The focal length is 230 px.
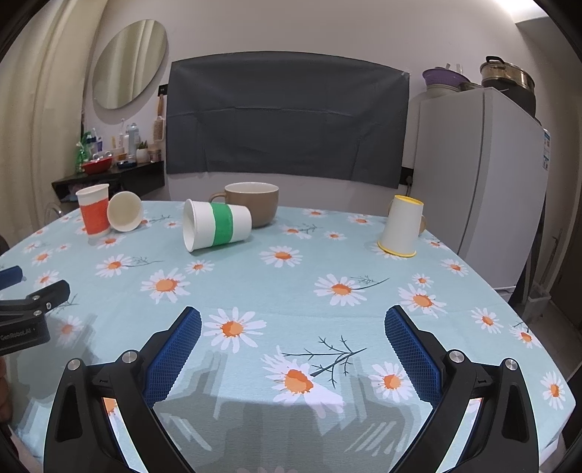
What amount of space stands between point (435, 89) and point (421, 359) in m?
1.095

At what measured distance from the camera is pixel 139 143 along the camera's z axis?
0.935 metres

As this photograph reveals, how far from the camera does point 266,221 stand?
0.404 metres

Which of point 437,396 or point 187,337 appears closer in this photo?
point 437,396

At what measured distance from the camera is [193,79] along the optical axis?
0.836 metres

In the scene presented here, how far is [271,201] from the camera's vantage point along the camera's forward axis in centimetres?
38.7

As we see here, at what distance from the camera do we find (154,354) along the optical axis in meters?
0.065

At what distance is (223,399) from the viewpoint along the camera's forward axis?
0.121 m

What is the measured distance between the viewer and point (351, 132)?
92.5 cm

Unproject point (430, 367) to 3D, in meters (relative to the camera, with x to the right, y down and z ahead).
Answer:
(0.050, 0.046, 0.061)

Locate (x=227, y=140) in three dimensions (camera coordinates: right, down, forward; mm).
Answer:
(-285, -439, 953)

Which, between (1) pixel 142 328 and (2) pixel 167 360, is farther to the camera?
(1) pixel 142 328

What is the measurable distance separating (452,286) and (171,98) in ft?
4.179

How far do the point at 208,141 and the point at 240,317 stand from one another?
978 mm

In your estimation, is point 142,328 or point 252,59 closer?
point 142,328

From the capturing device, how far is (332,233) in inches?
16.42

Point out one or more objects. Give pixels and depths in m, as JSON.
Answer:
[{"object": "green-banded cup", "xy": [215, 223], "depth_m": 0.293}, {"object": "plain white cup", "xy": [125, 211], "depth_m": 0.346}, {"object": "red-banded paper cup", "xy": [94, 214], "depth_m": 0.292}, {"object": "brown ceramic mug", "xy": [252, 202], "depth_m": 0.368}, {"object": "yellow-rimmed cup", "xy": [401, 224], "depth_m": 0.341}, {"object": "fridge", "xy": [477, 164], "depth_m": 0.529}]

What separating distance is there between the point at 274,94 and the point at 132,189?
0.738 m
